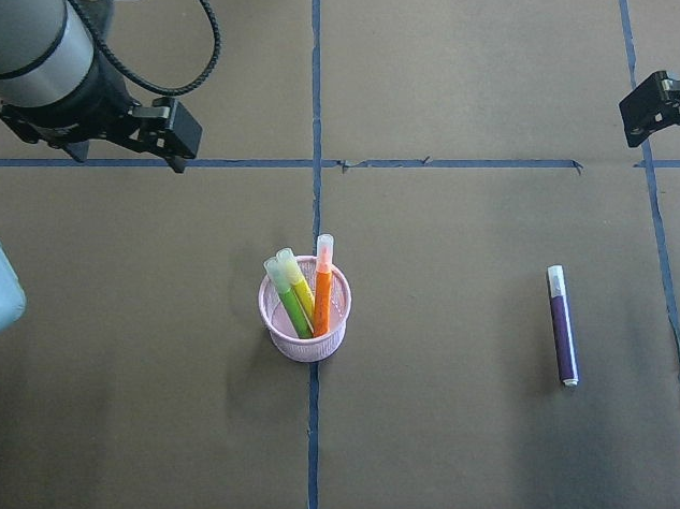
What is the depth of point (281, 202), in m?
0.879
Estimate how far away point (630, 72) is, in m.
0.943
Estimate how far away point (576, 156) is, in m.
0.899
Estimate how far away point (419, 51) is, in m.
0.955
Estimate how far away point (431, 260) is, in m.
0.856
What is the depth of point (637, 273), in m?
0.852
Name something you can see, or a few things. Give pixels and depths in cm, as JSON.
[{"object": "purple highlighter pen", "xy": [558, 285], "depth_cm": 83.7}, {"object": "green highlighter pen", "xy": [274, 270], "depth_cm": 73.7}, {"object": "yellow highlighter pen", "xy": [294, 272], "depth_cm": 74.7}, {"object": "orange highlighter pen", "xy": [322, 265], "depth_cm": 73.8}, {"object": "pink mesh pen holder", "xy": [340, 287], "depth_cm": 75.7}]
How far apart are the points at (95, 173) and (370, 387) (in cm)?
41.0
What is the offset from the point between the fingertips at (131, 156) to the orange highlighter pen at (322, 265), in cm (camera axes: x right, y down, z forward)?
16.9, 9.9, 6.9
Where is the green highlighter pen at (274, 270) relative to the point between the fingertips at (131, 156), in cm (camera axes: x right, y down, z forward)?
12.2, 10.3, 6.8
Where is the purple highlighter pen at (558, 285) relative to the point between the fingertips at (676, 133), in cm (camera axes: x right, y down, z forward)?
-7.3, 14.8, 12.9
